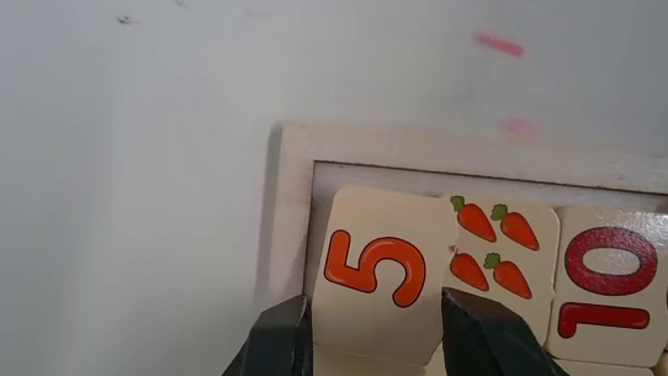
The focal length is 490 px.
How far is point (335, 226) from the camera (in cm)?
10.1
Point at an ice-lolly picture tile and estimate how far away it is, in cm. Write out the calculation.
Position in the image: (619, 257)
Opposite edges: (606, 363), (621, 211)
Size in the image = √((621 − 606)² + (363 − 211)²) = 153 px
True size ≈ 3.5 cm
Distance from the camera = focal length × true size / size in the image = 490 × 3.5 / 153 = 11.2 cm
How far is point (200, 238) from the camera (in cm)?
11.4
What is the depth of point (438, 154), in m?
0.111
